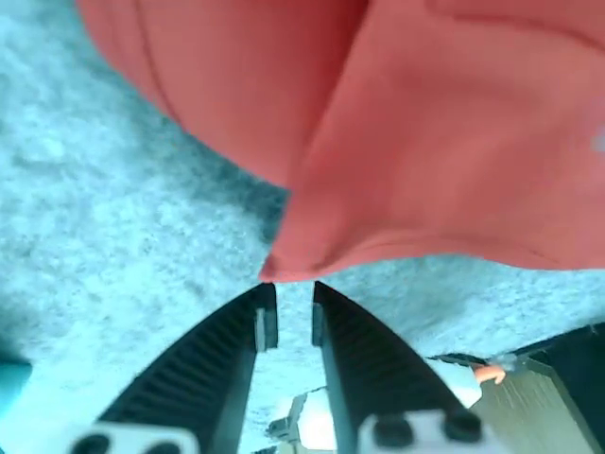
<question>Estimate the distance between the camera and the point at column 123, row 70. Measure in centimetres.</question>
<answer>8.8 cm.</answer>
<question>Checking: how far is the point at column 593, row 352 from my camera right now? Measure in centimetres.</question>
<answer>23.4 cm.</answer>
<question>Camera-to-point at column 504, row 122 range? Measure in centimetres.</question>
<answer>11.6 cm.</answer>
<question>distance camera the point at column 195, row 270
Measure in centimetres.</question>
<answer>14.3 cm.</answer>
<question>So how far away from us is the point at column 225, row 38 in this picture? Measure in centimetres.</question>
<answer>8.7 cm.</answer>
